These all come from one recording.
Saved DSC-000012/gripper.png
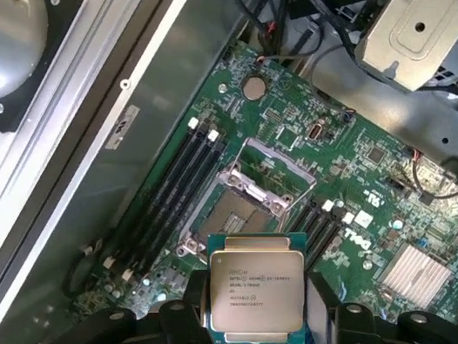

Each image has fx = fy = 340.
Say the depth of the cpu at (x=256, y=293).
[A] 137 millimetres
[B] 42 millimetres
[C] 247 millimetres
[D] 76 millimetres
[A] 137 millimetres
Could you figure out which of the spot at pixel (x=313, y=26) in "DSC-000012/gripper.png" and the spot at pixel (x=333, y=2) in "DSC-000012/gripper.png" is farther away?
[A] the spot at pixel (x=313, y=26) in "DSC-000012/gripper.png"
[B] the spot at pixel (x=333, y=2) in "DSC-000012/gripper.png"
[A] the spot at pixel (x=313, y=26) in "DSC-000012/gripper.png"
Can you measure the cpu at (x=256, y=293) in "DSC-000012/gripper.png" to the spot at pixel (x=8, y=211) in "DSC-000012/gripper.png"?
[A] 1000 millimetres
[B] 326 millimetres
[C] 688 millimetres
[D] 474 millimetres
[B] 326 millimetres
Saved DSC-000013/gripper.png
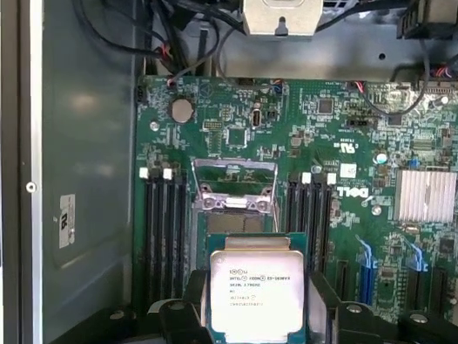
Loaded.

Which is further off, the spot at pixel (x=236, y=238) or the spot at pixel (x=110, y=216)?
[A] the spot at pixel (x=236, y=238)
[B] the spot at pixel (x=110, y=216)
[B] the spot at pixel (x=110, y=216)
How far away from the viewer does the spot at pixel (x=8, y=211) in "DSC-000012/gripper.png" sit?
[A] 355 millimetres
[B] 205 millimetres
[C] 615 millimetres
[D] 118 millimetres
[A] 355 millimetres
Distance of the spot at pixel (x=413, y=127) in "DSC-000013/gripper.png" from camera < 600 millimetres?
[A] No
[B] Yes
[B] Yes
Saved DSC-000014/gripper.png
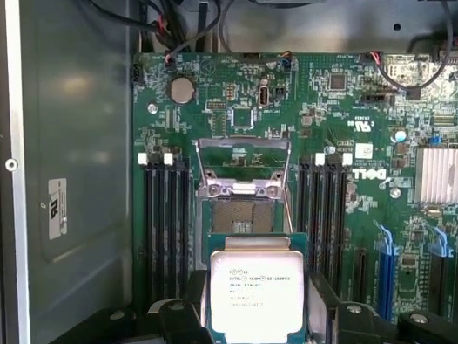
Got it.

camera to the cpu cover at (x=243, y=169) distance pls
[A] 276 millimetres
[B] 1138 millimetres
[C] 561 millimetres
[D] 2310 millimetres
[A] 276 millimetres
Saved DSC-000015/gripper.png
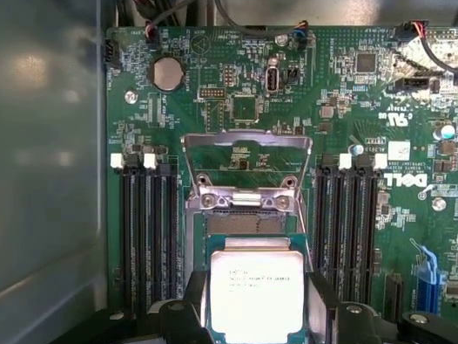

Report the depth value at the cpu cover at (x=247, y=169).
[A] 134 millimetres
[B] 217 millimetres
[B] 217 millimetres
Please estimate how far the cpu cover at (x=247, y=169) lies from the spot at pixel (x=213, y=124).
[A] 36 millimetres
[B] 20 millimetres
[A] 36 millimetres
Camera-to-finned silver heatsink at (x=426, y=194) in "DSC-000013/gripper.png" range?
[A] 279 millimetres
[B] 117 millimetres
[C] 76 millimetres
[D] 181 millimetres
[A] 279 millimetres
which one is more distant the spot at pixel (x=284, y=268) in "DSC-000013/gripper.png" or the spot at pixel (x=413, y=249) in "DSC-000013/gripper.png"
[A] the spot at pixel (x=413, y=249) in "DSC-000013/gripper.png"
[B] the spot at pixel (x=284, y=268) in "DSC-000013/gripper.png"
[A] the spot at pixel (x=413, y=249) in "DSC-000013/gripper.png"
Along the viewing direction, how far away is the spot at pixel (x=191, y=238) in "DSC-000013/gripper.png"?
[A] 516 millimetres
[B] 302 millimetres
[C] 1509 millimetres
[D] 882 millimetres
[B] 302 millimetres
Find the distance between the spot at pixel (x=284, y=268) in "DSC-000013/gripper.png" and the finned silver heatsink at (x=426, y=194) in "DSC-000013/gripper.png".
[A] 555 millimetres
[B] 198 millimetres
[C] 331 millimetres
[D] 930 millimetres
[B] 198 millimetres
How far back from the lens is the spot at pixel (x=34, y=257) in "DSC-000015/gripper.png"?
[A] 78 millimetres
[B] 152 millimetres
[B] 152 millimetres
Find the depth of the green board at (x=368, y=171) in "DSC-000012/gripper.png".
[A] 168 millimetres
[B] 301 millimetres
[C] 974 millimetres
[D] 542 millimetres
[B] 301 millimetres
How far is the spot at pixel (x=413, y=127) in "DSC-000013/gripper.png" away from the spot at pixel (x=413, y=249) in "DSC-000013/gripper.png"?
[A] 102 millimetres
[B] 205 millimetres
[A] 102 millimetres
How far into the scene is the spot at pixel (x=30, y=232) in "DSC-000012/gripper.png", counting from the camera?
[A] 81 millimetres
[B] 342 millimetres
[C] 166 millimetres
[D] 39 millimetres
[C] 166 millimetres
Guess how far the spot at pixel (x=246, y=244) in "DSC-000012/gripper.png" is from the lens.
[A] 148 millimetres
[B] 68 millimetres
[A] 148 millimetres
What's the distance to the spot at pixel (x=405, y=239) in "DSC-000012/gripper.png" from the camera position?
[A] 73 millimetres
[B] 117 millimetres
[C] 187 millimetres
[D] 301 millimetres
[D] 301 millimetres
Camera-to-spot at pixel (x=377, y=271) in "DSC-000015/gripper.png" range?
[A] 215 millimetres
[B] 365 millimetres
[A] 215 millimetres
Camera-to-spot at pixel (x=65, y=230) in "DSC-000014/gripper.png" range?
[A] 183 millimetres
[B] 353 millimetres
[A] 183 millimetres
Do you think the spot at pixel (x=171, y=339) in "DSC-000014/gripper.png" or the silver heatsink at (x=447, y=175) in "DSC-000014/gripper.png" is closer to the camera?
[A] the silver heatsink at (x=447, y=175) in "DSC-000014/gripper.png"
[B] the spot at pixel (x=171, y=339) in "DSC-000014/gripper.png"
[B] the spot at pixel (x=171, y=339) in "DSC-000014/gripper.png"
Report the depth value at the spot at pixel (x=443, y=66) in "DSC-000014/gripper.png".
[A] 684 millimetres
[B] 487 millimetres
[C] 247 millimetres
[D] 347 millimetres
[C] 247 millimetres
